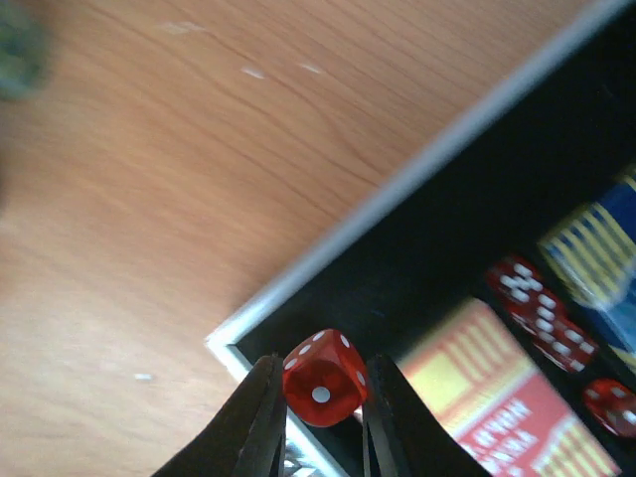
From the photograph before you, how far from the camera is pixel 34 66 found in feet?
0.500

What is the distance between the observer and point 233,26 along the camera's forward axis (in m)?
0.162

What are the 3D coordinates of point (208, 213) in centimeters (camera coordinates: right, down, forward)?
(-4.7, -1.1, 16.7)

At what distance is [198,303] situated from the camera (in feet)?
0.555

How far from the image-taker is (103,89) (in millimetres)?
162

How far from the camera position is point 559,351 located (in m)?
0.156

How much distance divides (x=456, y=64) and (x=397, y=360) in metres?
0.127

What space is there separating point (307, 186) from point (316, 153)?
0.015 meters

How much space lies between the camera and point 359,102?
16.6cm

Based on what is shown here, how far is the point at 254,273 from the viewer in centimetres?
16.9

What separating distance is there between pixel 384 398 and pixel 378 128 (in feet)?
0.415

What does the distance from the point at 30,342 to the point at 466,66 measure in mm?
224

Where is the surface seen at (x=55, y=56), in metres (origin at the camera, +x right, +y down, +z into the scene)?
(-0.109, -0.075, 0.160)

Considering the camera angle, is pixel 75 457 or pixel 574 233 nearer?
pixel 574 233

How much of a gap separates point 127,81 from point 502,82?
0.160m

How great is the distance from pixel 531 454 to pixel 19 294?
0.222 metres

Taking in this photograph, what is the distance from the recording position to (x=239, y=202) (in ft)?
0.548

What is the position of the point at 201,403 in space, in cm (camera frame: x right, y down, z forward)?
(-5.2, 7.4, 17.2)

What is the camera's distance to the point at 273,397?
74 mm
